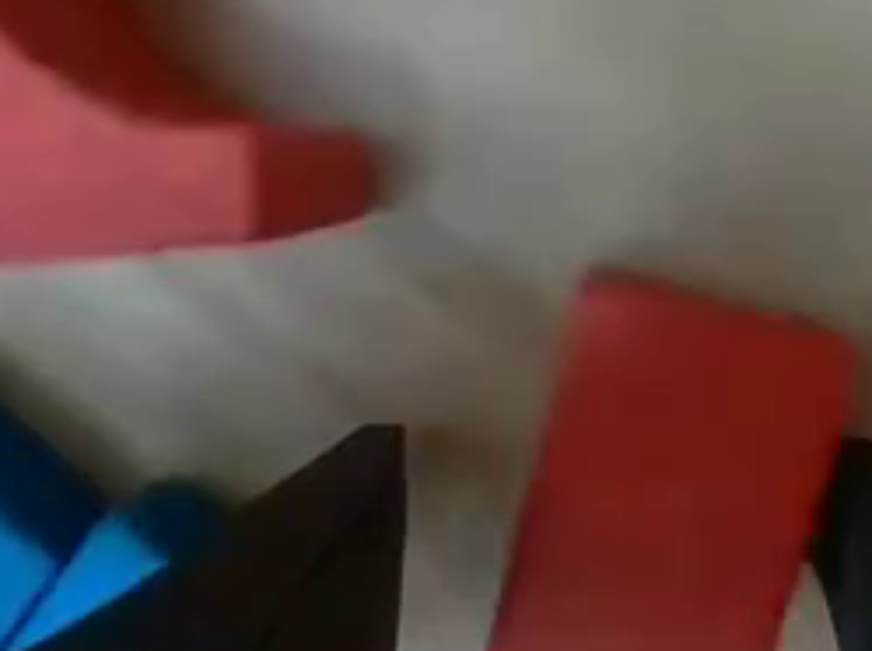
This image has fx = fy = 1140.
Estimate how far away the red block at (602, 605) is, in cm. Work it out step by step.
Actual size ~ 2.4 cm
Endpoints: (509, 581), (773, 650)
Size in the image = sqrt((773 - 509)**2 + (650 - 581)**2) = 273 px
Distance from the camera = focal length * actual size / size in the image = 1140 * 2.4 / 273 = 10.0 cm
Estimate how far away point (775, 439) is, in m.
0.098
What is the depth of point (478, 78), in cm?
10.7
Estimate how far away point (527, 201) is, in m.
0.108
